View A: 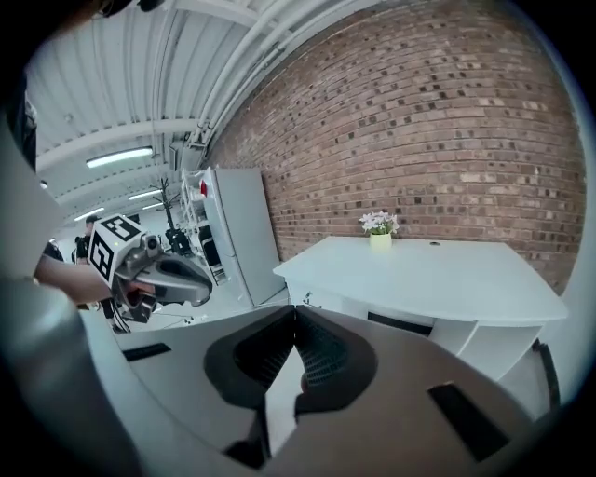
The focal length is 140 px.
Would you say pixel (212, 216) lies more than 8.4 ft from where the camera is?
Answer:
No
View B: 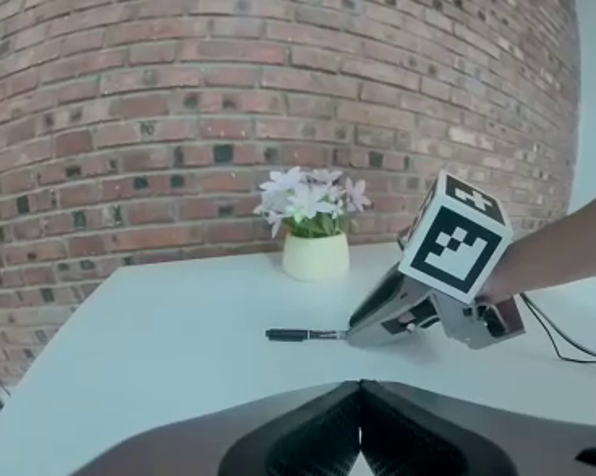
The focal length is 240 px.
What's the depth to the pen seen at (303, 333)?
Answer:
About 0.9 ft
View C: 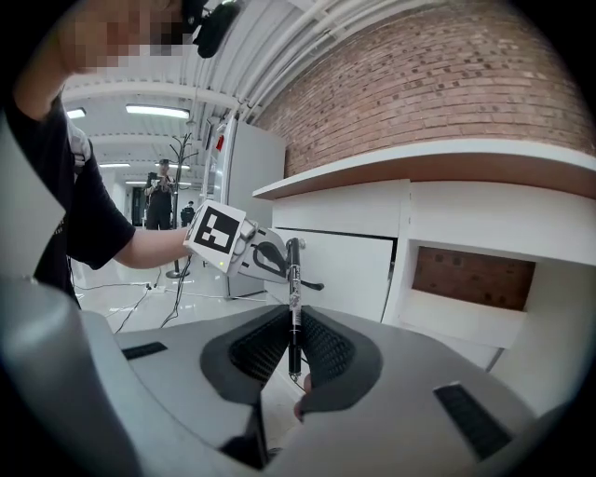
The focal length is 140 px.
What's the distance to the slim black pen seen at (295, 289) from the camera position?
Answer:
About 0.4 ft
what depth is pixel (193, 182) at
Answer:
About 13.6 ft
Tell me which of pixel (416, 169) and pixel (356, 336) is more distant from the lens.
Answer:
Pixel (416, 169)
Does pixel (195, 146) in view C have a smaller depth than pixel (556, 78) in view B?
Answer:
No
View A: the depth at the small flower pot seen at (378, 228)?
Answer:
About 2.3 ft
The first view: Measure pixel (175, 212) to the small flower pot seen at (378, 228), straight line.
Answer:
About 19.2 ft
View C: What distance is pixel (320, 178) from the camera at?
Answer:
About 0.6 ft
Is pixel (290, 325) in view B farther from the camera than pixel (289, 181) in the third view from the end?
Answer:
No
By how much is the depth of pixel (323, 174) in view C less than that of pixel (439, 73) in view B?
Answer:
1.4 ft
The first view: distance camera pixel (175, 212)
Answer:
About 13.2 ft
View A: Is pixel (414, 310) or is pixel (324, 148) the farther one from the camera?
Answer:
Pixel (324, 148)
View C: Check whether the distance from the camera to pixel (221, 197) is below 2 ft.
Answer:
No
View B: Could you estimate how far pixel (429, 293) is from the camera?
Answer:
About 0.6 ft
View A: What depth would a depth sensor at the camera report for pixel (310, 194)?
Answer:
About 3.9 ft
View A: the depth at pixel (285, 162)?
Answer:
About 4.1 ft
